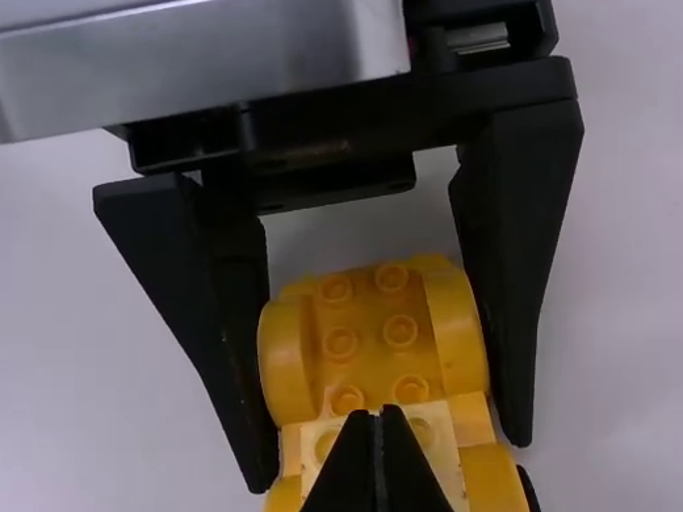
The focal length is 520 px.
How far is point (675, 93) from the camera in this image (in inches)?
7.19

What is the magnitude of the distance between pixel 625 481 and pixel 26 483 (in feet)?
0.54

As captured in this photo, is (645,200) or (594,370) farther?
(645,200)

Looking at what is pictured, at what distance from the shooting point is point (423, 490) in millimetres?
63

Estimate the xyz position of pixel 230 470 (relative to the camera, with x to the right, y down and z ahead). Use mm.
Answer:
(-31, 60, 145)

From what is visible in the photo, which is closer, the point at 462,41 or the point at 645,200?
the point at 462,41

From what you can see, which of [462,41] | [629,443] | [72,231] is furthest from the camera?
[72,231]

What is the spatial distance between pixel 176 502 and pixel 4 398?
0.07 meters

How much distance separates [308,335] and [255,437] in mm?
27

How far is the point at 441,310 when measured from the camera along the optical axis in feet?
0.41

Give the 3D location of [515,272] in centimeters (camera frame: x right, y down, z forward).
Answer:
(3.7, 0.3, 10.7)

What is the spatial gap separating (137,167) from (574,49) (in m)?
0.18

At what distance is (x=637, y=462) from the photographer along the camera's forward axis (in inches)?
4.90

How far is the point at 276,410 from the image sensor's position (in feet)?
0.41

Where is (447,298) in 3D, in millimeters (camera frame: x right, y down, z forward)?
(26, 10, 125)

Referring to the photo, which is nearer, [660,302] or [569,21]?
[660,302]

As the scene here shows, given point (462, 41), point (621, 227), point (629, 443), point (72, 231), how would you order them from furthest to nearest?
point (72, 231) → point (621, 227) → point (629, 443) → point (462, 41)

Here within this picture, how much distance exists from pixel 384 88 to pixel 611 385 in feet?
0.33

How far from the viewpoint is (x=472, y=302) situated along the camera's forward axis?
0.405 feet

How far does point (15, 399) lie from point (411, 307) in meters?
0.13

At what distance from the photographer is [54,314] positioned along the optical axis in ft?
0.61

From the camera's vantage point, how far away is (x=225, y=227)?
0.394 ft

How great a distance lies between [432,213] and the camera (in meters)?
0.18
